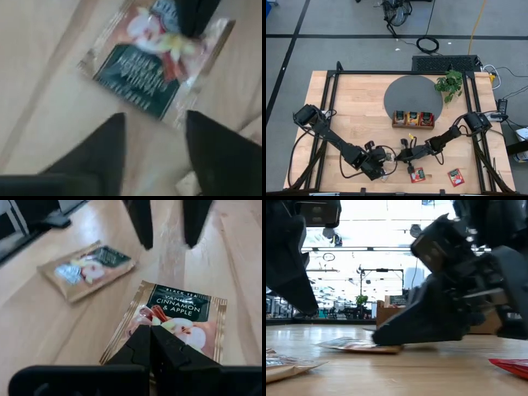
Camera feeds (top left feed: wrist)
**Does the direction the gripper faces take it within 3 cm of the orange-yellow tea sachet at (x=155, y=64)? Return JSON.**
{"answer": true}

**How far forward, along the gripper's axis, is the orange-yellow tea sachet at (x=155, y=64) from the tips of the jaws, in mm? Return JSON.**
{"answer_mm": 44}

